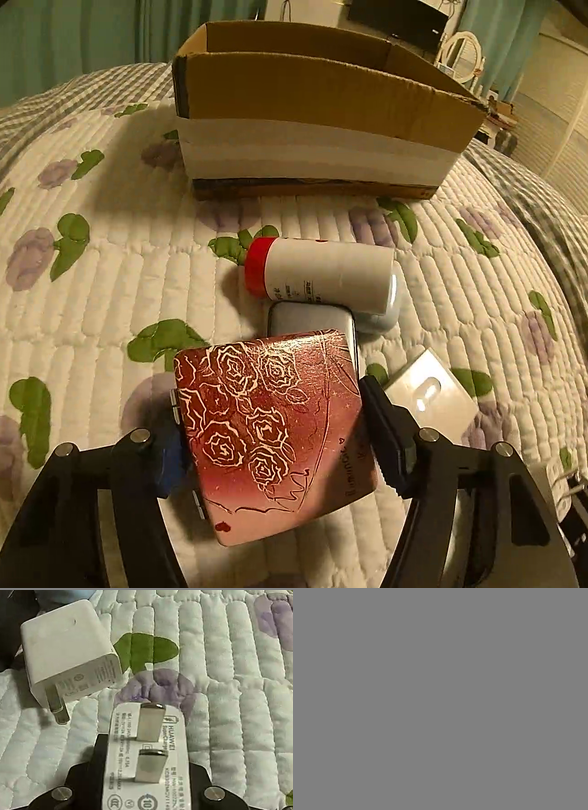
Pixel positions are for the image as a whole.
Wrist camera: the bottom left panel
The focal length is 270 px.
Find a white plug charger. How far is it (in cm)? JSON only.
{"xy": [146, 798], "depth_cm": 6.6}
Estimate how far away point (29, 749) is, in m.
0.122
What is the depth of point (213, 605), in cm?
16.1
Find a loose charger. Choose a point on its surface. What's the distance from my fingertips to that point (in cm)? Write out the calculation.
Where the fingertips would meet: pixel (139, 746), depth: about 12.9 cm
Loose charger: pixel (68, 650), depth: about 13.6 cm
Ahead = object depth - fingertip depth = 13.6 - 12.9 = 0.7 cm
Right of the fingertips: about -3.7 cm
Down from the fingertips: about -4.8 cm
Total distance = sqrt(ahead^2 + right^2 + down^2) = sqrt(0.7^2 + (-3.7)^2 + (-4.8)^2) = 6.1 cm
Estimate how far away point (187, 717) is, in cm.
12.4
